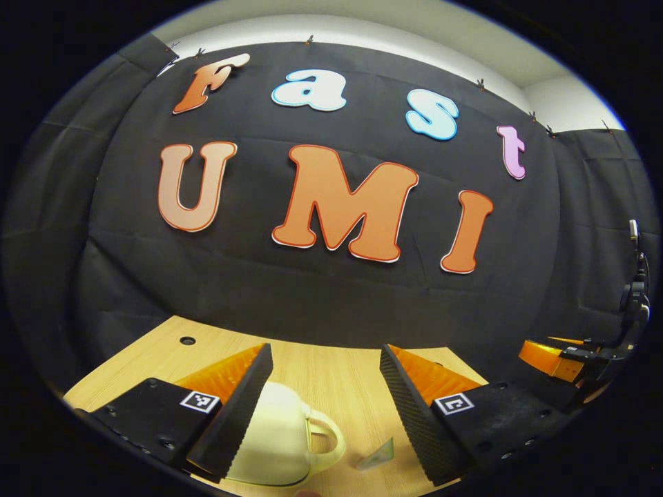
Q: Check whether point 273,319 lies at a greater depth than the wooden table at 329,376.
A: Yes.
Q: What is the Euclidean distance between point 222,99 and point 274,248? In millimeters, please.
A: About 639 millimeters, straight-line.
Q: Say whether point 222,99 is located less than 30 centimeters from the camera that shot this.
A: No.
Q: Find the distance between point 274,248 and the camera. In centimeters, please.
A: Roughly 63.1 centimeters from the viewpoint.
